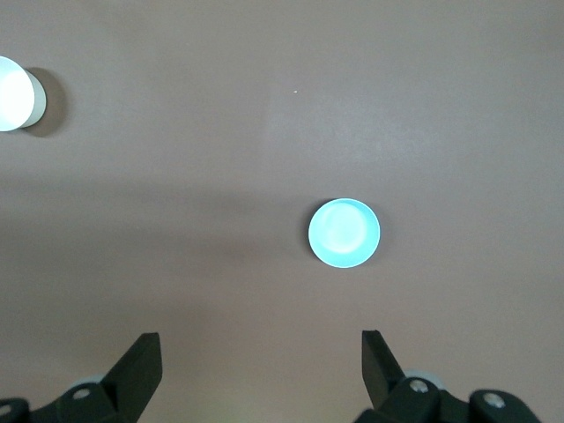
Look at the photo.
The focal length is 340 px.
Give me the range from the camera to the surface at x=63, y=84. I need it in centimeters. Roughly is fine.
60 cm
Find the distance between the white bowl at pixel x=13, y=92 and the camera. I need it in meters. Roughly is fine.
0.57 m
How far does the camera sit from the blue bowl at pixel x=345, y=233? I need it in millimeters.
603 mm
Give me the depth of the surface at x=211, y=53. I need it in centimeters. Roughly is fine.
58 cm
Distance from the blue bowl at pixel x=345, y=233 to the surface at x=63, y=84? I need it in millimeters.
566 mm
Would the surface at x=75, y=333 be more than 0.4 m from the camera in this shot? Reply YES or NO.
YES
